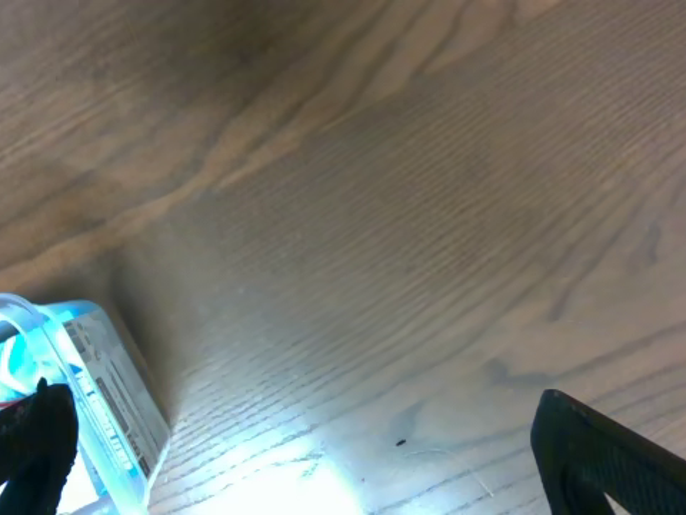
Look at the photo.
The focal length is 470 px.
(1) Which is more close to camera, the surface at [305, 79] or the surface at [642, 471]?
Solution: The surface at [642, 471].
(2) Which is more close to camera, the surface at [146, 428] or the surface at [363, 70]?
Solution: The surface at [146, 428].
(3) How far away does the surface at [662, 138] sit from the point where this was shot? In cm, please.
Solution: 31.8 centimetres.
